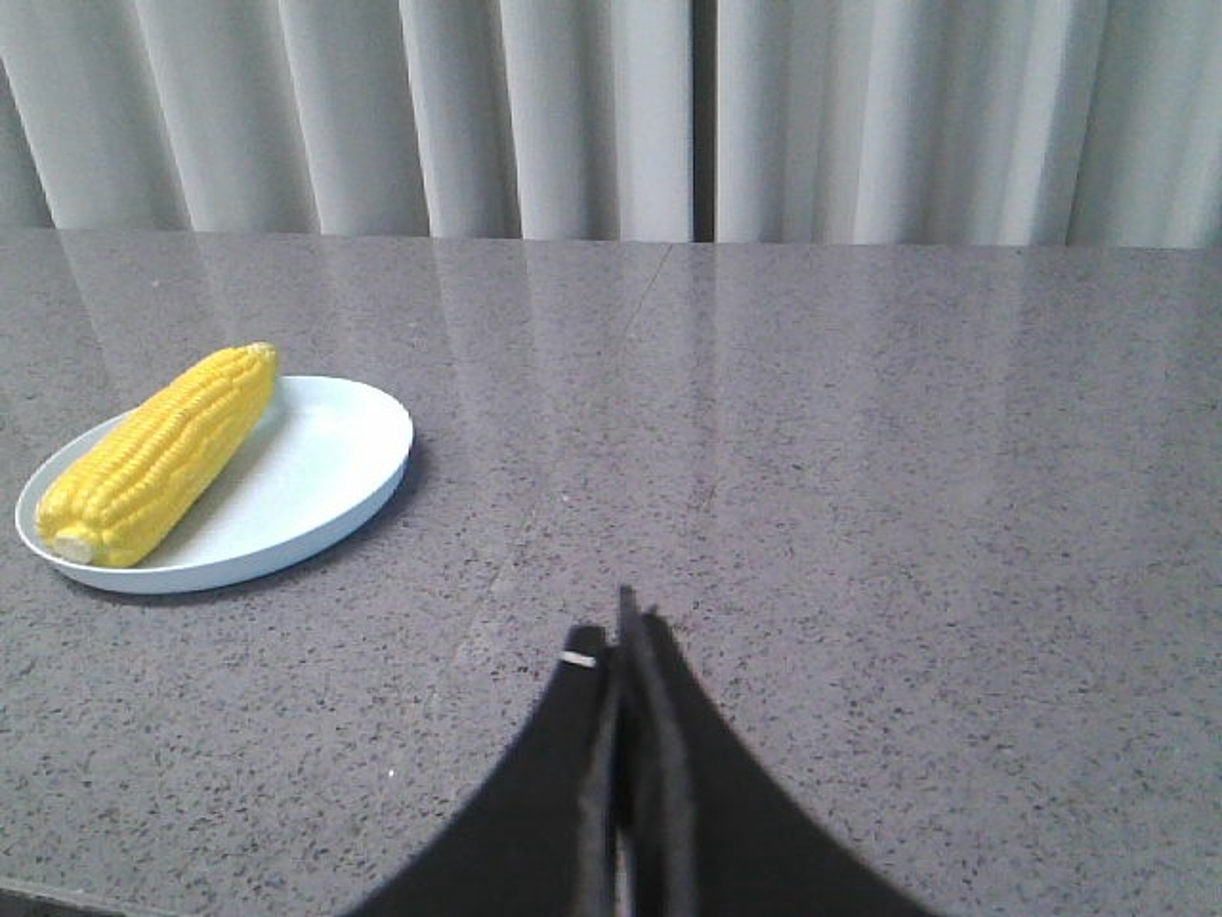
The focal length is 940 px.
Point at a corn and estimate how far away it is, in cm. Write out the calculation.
Pixel: (107, 511)
Edge pixels: (130, 417), (203, 490)
Size in pixels = √((203 - 130)² + (490 - 417)²) = 103 px
Physical size ≈ 4.8 cm
Depth = focal length × physical size / size in pixels = 940 × 4.8 / 103 = 43.8 cm
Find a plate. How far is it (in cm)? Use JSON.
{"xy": [319, 463], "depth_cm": 49.3}
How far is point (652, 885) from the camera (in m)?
0.070
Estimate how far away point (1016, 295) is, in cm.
65.6
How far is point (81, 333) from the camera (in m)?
0.690
